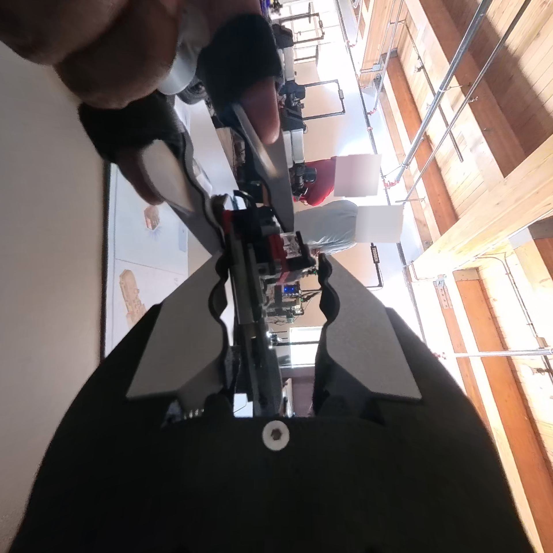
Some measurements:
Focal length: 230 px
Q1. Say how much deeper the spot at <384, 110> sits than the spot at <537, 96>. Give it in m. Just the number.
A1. 2.64

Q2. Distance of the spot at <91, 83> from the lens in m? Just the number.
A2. 0.08

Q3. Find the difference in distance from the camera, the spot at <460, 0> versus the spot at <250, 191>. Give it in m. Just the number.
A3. 2.01

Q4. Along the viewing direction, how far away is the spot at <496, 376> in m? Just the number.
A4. 2.86

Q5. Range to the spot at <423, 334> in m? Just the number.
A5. 3.53

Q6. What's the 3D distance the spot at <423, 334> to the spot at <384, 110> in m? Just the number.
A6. 4.67

